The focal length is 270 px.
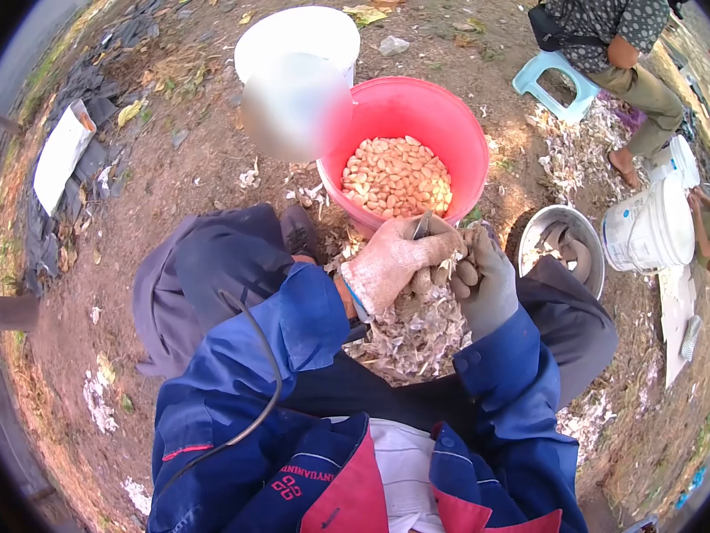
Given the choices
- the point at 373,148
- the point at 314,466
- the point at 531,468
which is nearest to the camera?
the point at 314,466

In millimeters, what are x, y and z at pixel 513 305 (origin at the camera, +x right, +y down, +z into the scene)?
(194, 50, 295)

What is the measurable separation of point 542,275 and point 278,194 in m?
0.75

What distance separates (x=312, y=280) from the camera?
1.046 feet

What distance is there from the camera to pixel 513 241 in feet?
2.44

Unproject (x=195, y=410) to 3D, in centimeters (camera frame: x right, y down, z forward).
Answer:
(-16.7, 15.1, 21.9)

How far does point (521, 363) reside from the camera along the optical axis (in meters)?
0.28

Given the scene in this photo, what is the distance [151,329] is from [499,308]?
2.418ft

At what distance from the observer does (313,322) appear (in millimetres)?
291

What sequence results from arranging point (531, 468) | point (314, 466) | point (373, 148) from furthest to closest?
point (373, 148) → point (531, 468) → point (314, 466)

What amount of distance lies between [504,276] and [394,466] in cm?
25.9

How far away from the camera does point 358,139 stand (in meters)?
0.62

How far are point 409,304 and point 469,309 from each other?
0.278 feet

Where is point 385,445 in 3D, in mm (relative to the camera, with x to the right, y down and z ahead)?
(35, 218, 279)

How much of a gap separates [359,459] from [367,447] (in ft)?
0.08

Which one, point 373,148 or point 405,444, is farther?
point 373,148

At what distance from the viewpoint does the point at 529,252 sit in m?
0.73

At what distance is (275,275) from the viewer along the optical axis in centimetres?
38.7

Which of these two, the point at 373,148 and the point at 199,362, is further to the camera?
the point at 373,148

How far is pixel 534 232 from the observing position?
0.72 m

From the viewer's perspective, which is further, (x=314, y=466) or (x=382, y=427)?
(x=382, y=427)

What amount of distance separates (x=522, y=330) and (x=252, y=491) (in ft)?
1.10

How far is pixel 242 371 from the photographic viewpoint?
0.919 feet
